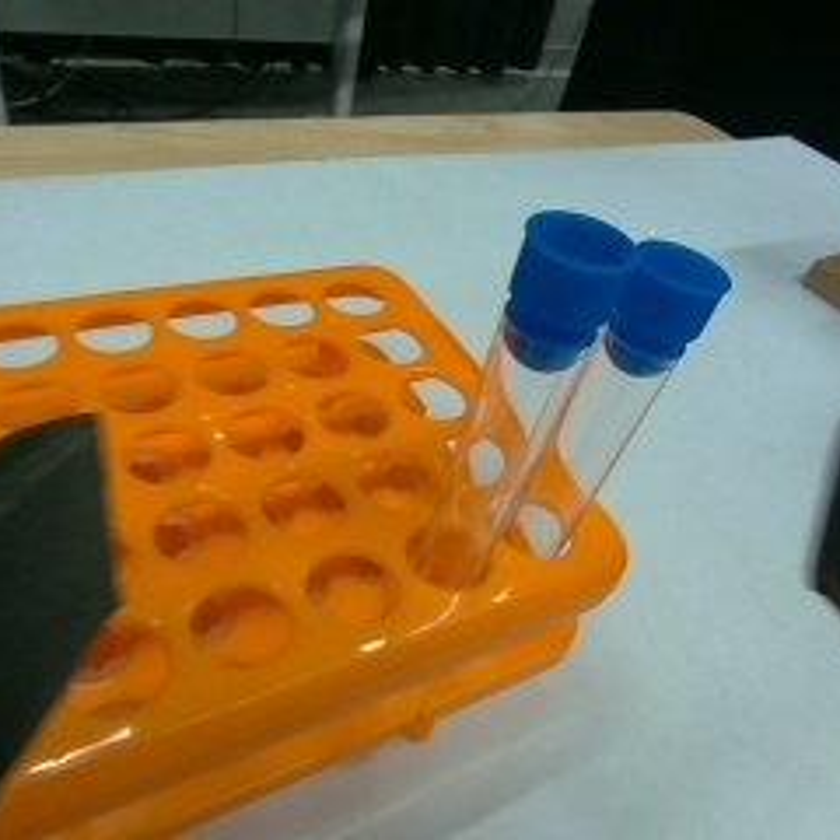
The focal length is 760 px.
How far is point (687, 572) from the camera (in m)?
0.232
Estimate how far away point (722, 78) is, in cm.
121.5
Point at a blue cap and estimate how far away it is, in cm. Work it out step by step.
Position in the image: (677, 288)
Edges: (648, 372), (689, 249)
Size in the image = sqrt((689 - 648)**2 + (372 - 249)**2) = 130 px
Actual size ~ 2.1 cm
Distance = focal length * actual size / size in the image = 760 * 2.1 / 130 = 12.3 cm
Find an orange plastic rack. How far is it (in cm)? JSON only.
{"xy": [274, 386], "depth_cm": 18.6}
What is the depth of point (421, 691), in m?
0.157
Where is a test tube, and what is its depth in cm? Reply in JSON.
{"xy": [575, 260], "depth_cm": 10.1}
